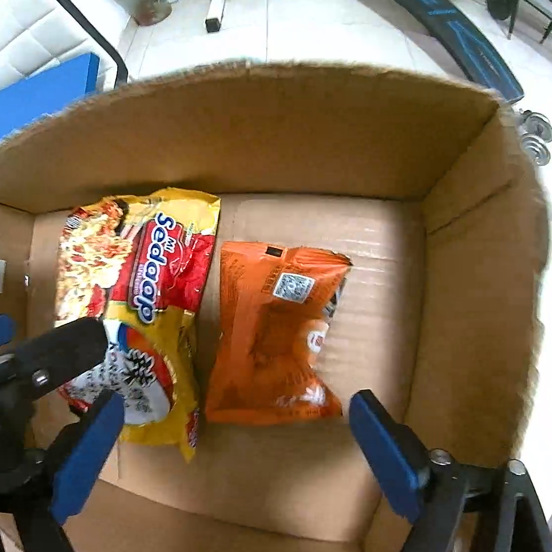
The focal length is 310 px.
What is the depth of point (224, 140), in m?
0.12
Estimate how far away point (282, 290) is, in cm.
14.3
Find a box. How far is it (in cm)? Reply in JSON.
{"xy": [238, 136], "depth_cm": 11.4}
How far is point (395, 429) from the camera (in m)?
0.08
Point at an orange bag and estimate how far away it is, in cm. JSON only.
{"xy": [273, 333], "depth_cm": 14.8}
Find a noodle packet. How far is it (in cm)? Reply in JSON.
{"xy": [143, 293], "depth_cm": 16.3}
